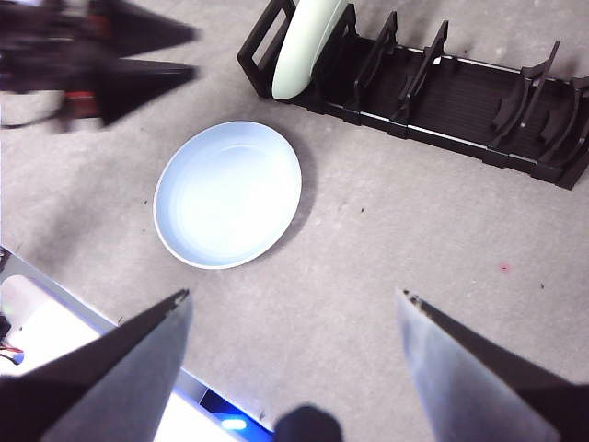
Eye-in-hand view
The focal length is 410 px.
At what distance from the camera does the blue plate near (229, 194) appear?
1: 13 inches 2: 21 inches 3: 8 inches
2
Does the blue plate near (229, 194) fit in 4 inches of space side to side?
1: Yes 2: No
2
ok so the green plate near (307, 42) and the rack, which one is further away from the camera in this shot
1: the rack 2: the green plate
1
